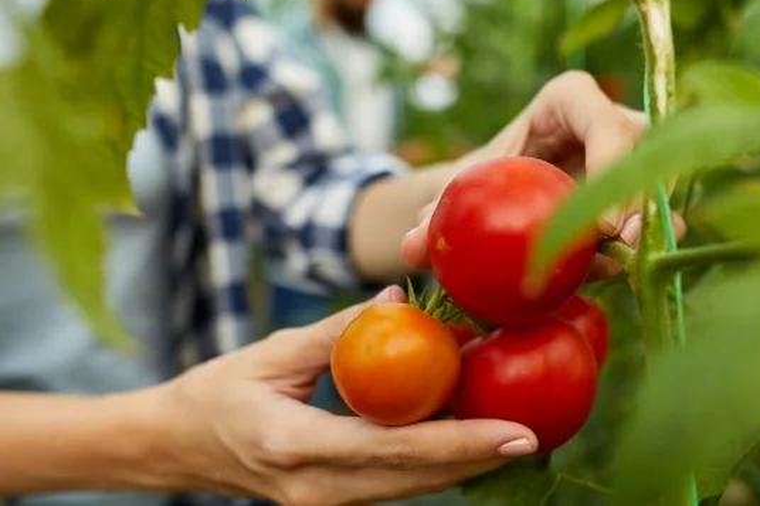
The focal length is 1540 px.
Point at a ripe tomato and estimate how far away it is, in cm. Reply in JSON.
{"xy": [504, 240], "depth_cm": 64.3}
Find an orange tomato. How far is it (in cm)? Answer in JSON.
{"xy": [396, 364], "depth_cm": 64.9}
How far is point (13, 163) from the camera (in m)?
0.434
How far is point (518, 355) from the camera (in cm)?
68.0
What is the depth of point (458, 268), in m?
0.653
